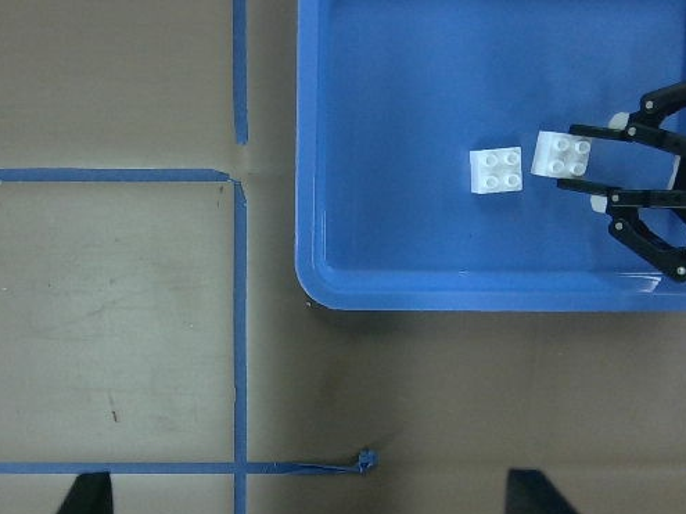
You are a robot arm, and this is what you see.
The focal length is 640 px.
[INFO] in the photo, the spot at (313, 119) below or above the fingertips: above
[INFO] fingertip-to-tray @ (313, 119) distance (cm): 33.3
